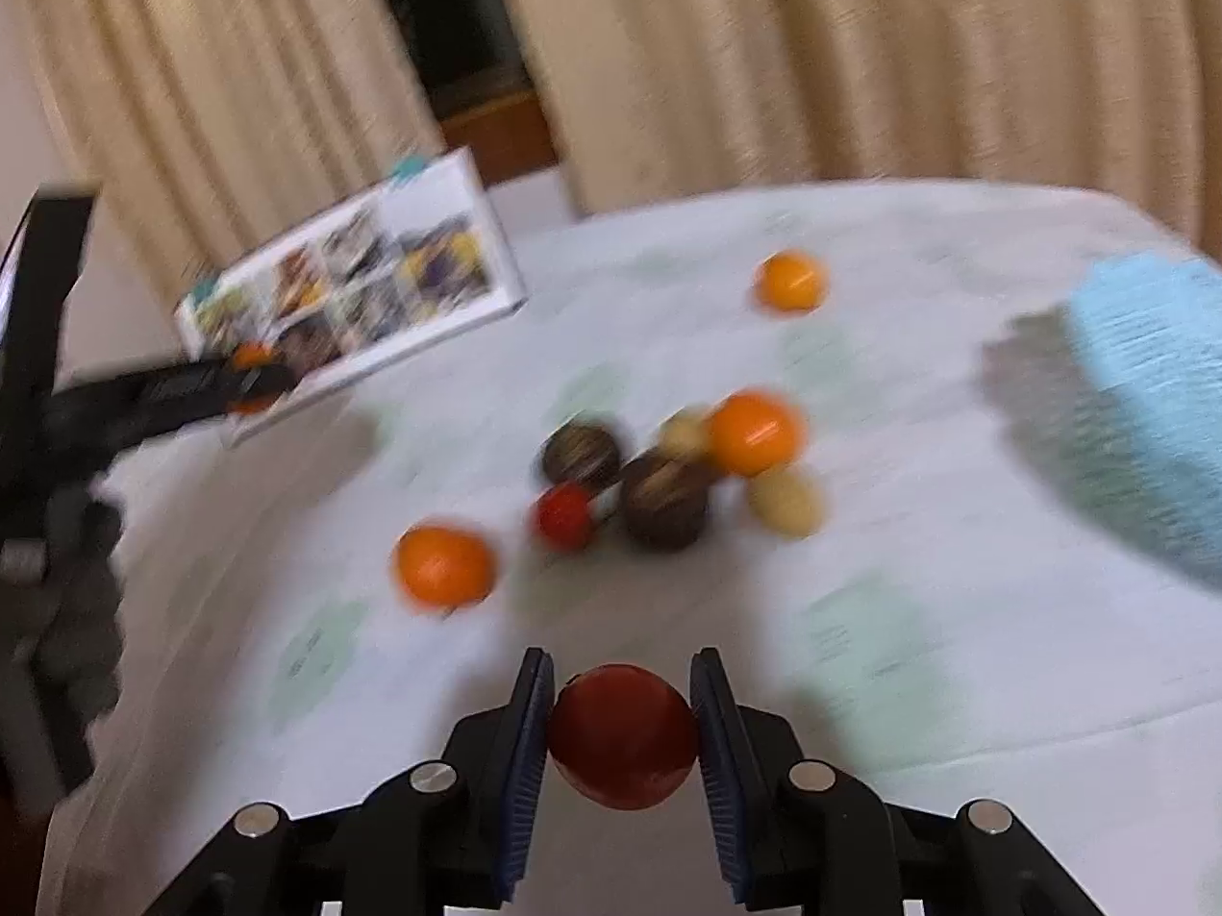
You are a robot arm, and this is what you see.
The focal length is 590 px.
**Question:** If they were exactly equal in size, which would fill more of the frame: the dark fruit at (662,503) or the tomato at (620,729)?
**Answer:** The tomato

**Question:** Dragging both straight at the camera, does the tomato at (620,729) reach it after the dark fruit at (662,503)?
**Answer:** No

